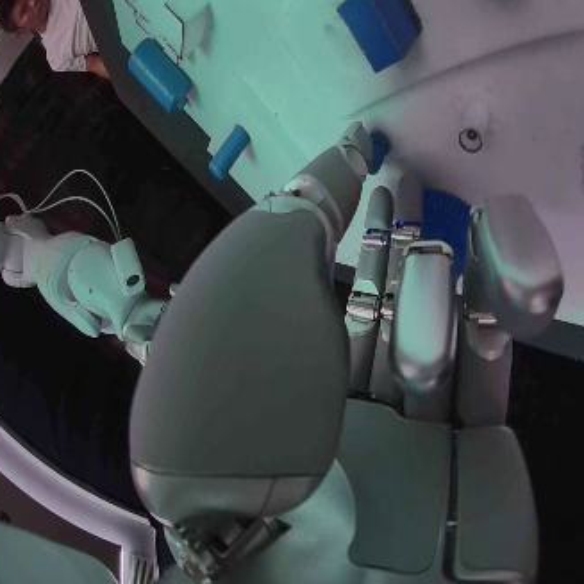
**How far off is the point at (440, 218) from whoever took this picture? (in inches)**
The camera is 4.3 inches from the point at (440, 218).

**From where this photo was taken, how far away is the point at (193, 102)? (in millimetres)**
Close to 215 millimetres.

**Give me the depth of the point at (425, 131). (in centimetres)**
Depth: 8.6 centimetres.

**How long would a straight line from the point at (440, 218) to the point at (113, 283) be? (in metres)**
0.348 metres or so.

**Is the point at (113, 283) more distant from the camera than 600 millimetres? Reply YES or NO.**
NO

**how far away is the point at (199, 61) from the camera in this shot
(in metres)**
Roughly 0.152 metres from the viewpoint.

